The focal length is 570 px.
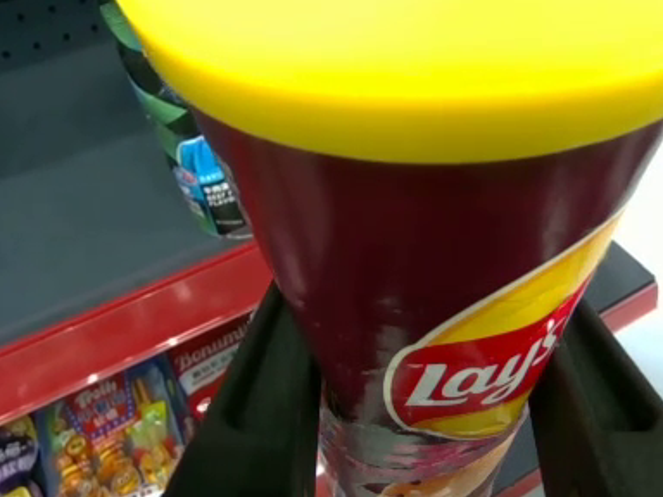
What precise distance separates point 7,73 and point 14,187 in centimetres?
15.8

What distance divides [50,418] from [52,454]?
4.6 centimetres

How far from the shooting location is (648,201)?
1.589 m

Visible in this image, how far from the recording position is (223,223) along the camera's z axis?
0.335m

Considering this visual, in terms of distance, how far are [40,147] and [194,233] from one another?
0.165 metres

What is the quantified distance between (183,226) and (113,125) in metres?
0.136

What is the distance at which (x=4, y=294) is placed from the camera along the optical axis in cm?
33.1

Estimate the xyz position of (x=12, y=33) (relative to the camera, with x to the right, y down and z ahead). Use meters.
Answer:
(-0.263, -0.176, 0.491)

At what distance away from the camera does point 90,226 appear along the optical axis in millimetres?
363

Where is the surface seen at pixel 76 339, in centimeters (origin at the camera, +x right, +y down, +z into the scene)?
(-14.1, 5.1, 31.6)

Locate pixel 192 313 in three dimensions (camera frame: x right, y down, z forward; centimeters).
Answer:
(-8.3, 3.9, 33.7)

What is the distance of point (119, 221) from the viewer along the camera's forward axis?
36.2 centimetres

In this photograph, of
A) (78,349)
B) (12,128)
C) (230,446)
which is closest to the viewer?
(230,446)

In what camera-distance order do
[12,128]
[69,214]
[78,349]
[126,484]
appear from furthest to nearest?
1. [126,484]
2. [12,128]
3. [69,214]
4. [78,349]

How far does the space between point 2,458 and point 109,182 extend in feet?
1.555

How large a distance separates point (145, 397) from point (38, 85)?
378 millimetres

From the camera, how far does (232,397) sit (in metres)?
0.081

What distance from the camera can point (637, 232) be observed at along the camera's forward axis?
5.014 ft

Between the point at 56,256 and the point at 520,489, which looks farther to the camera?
the point at 520,489

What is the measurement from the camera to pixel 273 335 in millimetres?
91

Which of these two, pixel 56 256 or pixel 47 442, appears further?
pixel 47 442

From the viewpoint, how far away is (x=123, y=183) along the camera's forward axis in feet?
1.273
